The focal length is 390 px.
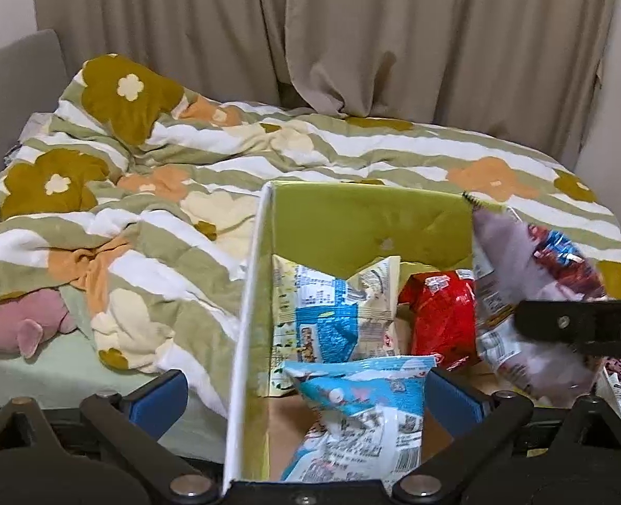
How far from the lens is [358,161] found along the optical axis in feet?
3.415

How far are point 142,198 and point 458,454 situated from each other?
795 millimetres

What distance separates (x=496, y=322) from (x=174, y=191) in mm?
813

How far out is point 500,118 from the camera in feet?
4.350

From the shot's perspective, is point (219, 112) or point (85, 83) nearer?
point (85, 83)

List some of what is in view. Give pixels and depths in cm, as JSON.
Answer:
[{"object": "yellow-and-blue bag", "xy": [334, 313], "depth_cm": 29.2}, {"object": "red bag", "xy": [443, 318], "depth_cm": 30.7}, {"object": "blue-and-white snack bag", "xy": [360, 417], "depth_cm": 22.3}, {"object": "flowered striped quilt", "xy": [187, 193], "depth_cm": 84.7}]

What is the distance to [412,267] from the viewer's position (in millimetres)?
391

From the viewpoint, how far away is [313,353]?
288mm

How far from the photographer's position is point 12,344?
0.512 m

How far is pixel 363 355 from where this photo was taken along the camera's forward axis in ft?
0.954

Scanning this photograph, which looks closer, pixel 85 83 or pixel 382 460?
pixel 382 460

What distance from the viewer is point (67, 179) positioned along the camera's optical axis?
769 mm

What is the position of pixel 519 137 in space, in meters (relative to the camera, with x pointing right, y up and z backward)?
(0.838, 0.477, -1.360)

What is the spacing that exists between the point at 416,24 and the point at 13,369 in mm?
1434

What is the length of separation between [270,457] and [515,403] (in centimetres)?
23.3

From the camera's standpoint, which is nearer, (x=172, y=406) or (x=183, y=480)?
(x=183, y=480)

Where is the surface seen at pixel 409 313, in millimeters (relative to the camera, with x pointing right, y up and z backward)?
(97, -59, -367)

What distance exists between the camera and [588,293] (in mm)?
152
